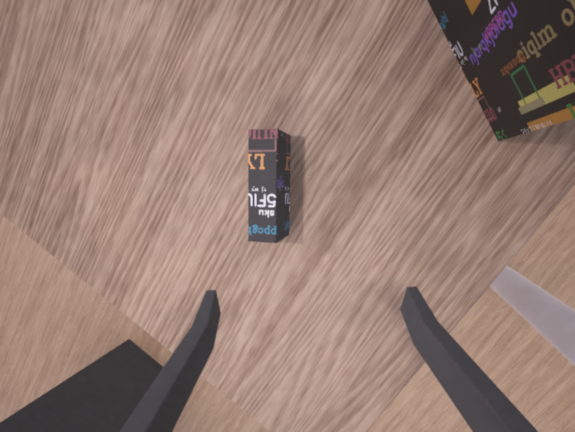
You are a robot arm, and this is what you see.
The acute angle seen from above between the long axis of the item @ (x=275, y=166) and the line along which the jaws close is 88 deg.
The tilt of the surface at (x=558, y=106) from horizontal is 90 deg.
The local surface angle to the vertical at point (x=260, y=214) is 90 deg.
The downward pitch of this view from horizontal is 73 deg.
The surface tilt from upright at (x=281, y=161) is 0 deg.
